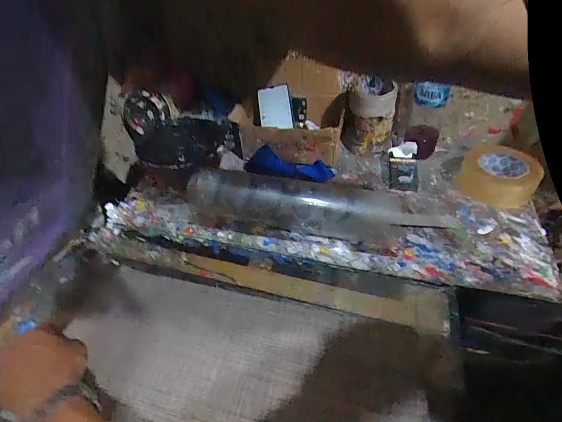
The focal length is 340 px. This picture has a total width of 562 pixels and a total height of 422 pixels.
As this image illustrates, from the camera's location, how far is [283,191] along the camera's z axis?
1.860 feet

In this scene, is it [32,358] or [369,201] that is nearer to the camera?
[32,358]

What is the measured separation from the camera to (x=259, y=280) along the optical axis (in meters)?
0.531

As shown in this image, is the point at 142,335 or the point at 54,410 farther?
the point at 142,335

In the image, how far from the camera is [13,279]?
0.403 m

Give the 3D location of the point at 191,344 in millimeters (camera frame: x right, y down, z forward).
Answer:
(-117, 175, 444)

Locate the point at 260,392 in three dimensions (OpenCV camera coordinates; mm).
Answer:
(-25, 215, 402)

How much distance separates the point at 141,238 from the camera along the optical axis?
59.7cm

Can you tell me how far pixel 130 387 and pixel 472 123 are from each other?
76.9 cm

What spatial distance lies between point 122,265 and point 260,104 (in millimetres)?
418

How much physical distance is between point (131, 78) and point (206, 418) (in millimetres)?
649

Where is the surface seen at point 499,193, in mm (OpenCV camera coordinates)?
(375, -30, 582)

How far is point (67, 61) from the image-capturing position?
0.286m

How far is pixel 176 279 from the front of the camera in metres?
0.520

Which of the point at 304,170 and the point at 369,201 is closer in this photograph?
the point at 369,201

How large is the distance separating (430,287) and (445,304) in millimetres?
32

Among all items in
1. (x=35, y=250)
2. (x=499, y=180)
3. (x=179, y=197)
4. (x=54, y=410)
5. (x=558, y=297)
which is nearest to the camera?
(x=54, y=410)

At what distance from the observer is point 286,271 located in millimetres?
542

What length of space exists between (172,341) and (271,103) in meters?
0.507

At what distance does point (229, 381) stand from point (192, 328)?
0.291 ft

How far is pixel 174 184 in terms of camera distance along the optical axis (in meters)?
0.701

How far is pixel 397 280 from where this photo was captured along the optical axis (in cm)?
51.7

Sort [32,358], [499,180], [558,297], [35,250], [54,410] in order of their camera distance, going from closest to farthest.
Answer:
1. [54,410]
2. [32,358]
3. [35,250]
4. [558,297]
5. [499,180]
